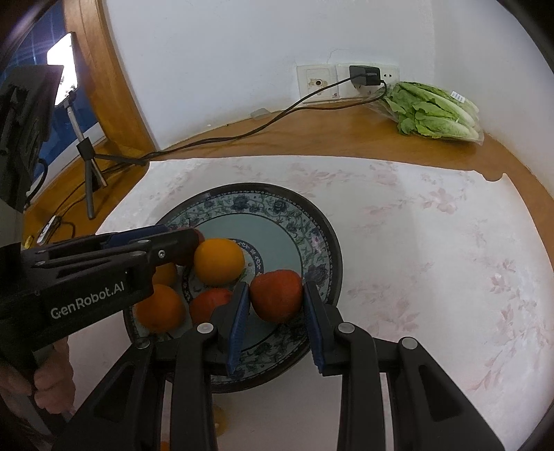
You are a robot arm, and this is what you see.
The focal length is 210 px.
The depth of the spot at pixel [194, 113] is 366 mm.
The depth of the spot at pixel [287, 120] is 356 mm.
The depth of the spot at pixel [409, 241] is 150 mm.
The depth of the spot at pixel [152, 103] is 316 mm.
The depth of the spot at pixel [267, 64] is 324 mm.
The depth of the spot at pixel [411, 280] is 129 mm.
